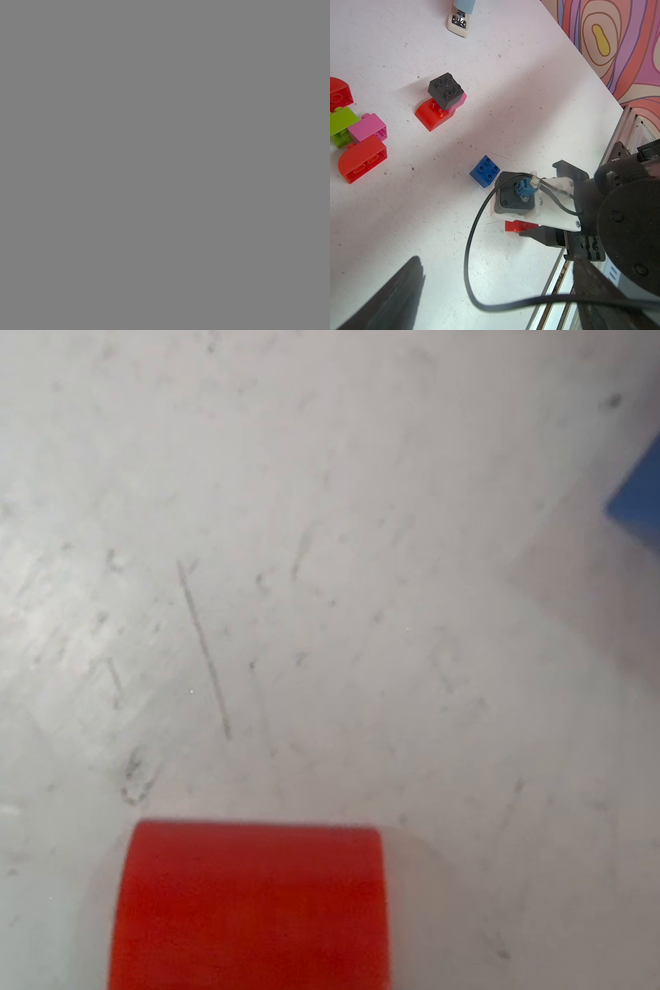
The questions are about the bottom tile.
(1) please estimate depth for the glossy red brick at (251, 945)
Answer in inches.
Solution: ~3.1 inches
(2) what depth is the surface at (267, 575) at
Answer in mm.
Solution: ~88 millimeters
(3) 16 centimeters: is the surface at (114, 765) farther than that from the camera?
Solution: no
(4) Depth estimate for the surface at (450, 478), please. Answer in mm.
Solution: ~85 millimeters
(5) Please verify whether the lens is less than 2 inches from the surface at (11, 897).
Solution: no
